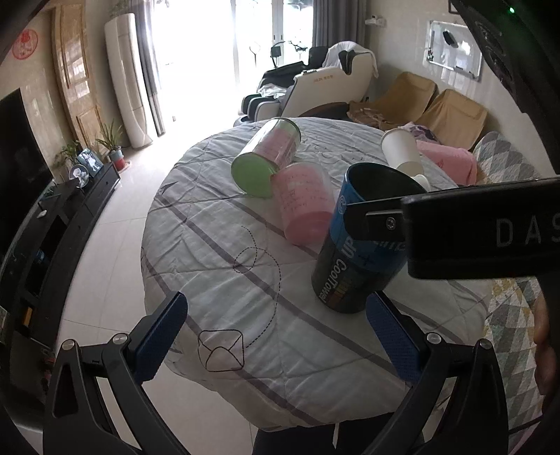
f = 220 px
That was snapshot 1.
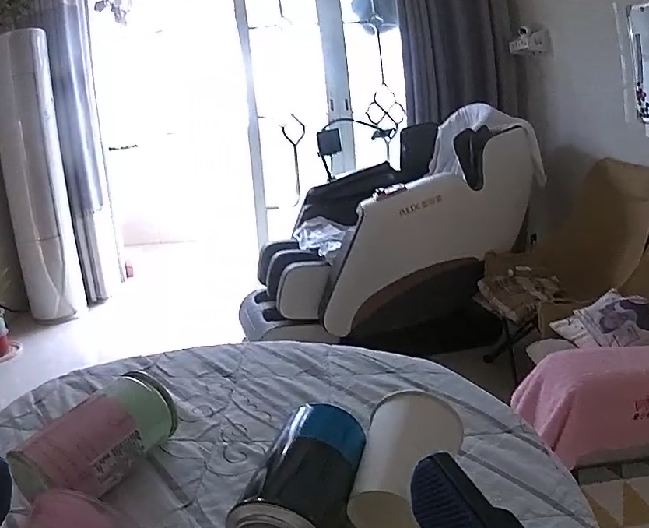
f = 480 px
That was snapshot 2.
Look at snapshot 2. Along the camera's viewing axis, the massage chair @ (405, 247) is 1801 mm out.
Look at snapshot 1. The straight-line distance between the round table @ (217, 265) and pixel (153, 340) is 135 mm.
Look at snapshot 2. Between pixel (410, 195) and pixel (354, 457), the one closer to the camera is pixel (354, 457).
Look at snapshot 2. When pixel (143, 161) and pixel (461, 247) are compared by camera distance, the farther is pixel (143, 161).
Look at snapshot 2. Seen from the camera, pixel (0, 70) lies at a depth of 2040 mm.
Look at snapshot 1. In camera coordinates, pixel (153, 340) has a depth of 69 mm.
